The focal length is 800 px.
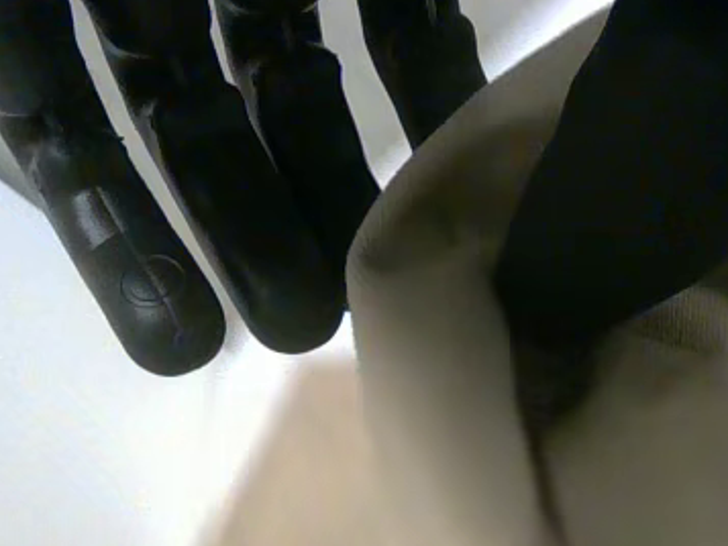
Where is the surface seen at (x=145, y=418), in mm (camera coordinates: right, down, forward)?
(-165, 111, 602)

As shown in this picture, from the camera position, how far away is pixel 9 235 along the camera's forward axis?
620mm

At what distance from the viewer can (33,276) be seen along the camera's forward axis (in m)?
0.607

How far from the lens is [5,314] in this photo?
1.914ft

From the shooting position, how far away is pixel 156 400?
0.612 meters

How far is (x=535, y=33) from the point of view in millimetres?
630

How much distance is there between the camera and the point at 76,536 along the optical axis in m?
0.532

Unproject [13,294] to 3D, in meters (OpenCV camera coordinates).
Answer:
(-0.258, 0.016, 0.593)

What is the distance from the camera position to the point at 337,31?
657 mm

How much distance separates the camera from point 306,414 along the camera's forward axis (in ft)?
1.689

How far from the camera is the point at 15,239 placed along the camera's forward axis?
62.3 centimetres
